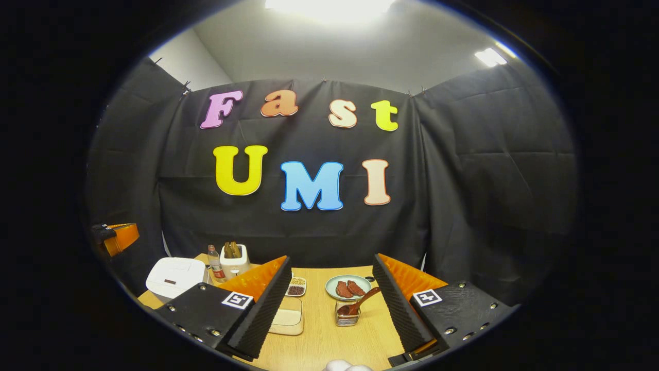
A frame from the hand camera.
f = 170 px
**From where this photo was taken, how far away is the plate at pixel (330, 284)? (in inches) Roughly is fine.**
24in from the camera.

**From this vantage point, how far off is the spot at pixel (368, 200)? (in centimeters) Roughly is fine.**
94cm.

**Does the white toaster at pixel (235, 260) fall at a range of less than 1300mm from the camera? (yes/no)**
Yes.

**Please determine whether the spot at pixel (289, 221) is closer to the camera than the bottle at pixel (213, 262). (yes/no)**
No.

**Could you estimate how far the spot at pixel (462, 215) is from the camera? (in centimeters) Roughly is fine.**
Approximately 70cm.

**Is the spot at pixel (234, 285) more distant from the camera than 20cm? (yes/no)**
No.

